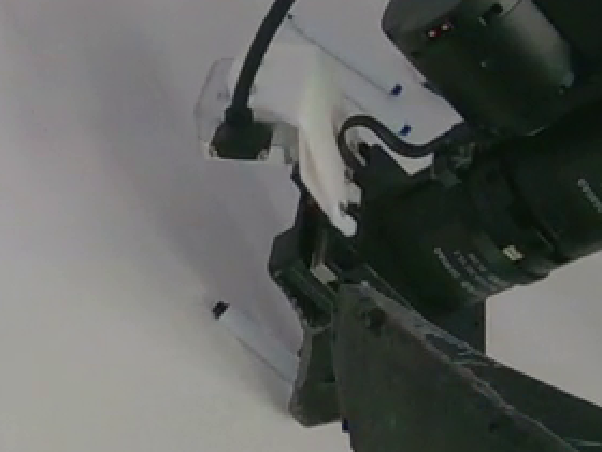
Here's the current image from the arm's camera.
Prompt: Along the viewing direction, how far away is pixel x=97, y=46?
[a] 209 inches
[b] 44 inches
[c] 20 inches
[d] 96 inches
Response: c

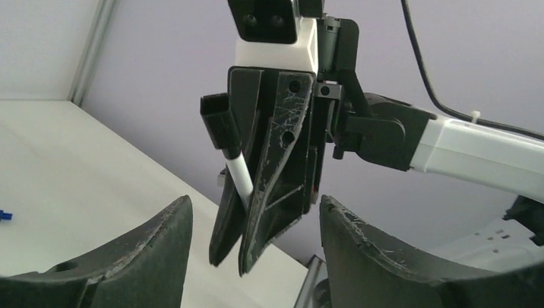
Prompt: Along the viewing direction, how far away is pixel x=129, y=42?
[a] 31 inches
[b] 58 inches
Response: a

